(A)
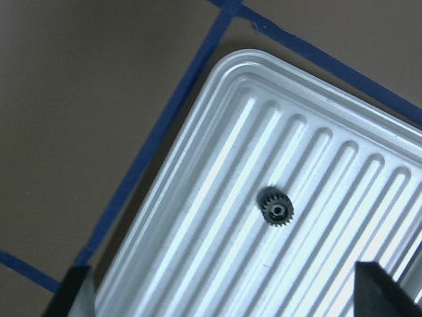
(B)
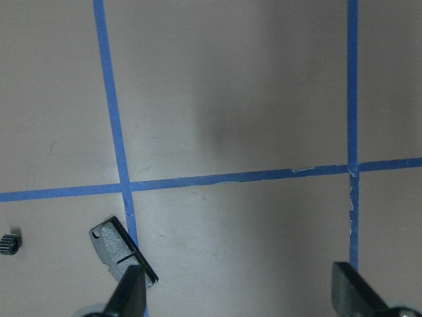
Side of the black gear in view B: left.
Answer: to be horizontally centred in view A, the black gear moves left.
